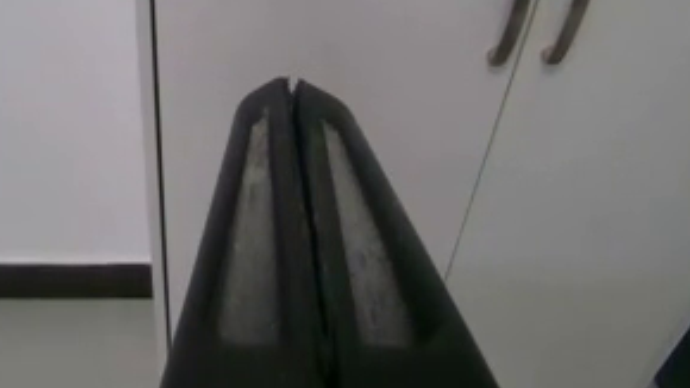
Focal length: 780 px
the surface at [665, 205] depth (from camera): 64.6 centimetres.
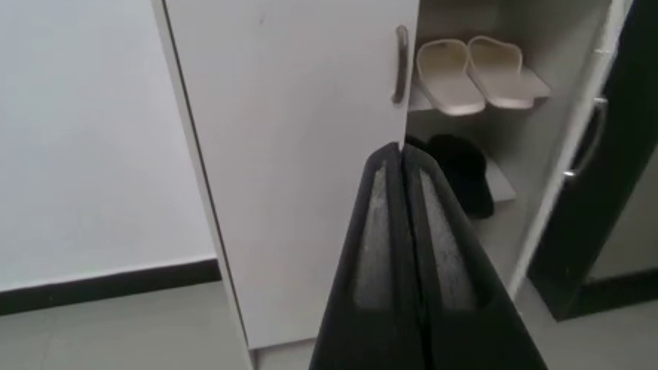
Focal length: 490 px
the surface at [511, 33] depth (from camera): 73.7 centimetres.
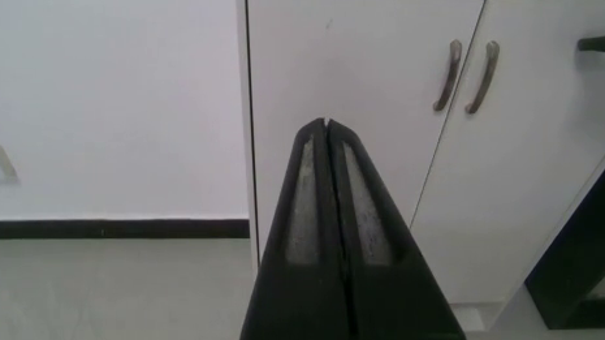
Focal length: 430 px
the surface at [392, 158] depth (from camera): 55.0 centimetres.
